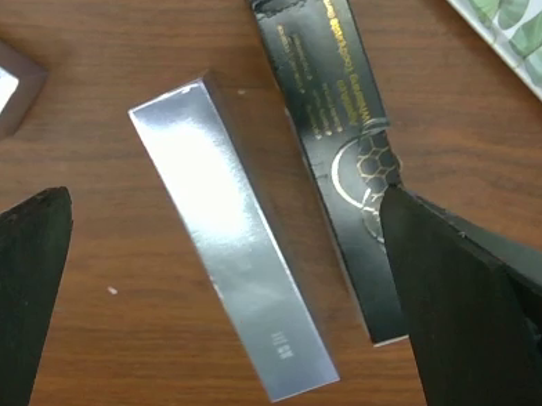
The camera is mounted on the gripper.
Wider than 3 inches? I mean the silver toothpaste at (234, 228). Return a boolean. False
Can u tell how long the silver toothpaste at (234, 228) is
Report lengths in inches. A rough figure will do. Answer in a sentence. Physically, the silver toothpaste at (234, 228) is about 7 inches in length.
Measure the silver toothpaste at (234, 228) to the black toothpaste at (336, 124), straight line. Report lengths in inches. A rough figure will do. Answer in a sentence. A string stretched from the silver toothpaste at (234, 228) to the black toothpaste at (336, 124) would measure 3 inches.
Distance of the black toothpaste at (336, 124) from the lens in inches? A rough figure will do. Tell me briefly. The depth of the black toothpaste at (336, 124) is 10 inches.
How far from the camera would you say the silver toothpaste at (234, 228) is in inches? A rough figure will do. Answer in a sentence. The camera is separated from the silver toothpaste at (234, 228) by 10 inches.
